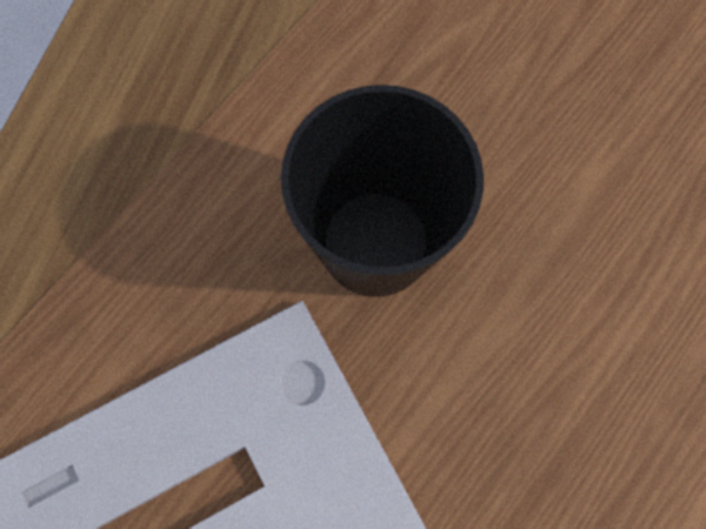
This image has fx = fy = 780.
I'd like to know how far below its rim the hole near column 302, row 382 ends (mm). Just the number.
4
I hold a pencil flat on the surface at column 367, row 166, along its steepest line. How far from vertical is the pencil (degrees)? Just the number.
8
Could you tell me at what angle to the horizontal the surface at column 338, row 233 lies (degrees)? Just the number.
0
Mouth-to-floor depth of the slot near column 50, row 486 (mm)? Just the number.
5
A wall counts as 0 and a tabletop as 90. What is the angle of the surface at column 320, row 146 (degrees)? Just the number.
8
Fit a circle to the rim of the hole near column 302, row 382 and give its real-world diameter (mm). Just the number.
21
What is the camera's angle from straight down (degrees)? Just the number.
15
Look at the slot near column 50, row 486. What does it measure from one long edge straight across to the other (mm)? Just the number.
8
